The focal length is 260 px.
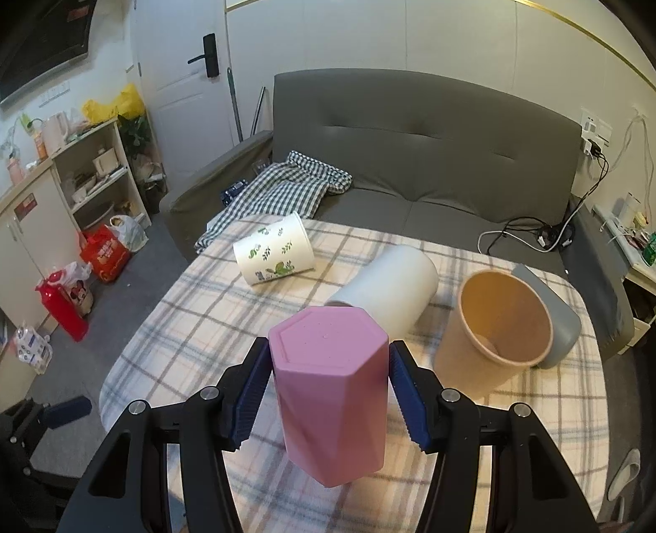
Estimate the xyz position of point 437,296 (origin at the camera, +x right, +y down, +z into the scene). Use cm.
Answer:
(12.5, 3.4, 27.4)

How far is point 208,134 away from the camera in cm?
121.3

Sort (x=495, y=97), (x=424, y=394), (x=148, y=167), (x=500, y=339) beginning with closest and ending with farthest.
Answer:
(x=424, y=394) < (x=500, y=339) < (x=495, y=97) < (x=148, y=167)

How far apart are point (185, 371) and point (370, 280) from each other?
0.657 feet

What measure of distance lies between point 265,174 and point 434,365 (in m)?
0.78

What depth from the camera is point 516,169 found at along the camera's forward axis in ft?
2.06

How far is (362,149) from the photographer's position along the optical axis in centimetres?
83.1

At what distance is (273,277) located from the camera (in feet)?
0.95

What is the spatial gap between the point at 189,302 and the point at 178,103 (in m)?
1.51

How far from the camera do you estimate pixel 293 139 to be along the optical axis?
91.3 cm

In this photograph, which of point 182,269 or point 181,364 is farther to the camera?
point 182,269

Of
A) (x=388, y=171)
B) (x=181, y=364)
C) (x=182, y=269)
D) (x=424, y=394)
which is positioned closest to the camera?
(x=424, y=394)

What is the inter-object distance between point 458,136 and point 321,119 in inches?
18.96

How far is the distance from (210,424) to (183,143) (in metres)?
1.76

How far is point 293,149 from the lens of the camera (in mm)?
935

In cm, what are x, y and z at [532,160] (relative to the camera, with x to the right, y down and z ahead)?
(65.8, -35.4, 58.3)

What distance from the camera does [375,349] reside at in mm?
100

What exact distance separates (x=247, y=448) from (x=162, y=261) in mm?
1299

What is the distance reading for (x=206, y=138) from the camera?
1231 millimetres

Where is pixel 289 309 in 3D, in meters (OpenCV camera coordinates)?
(-0.041, 0.046, 0.271)

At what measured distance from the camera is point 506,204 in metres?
0.70

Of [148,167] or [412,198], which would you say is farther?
[148,167]
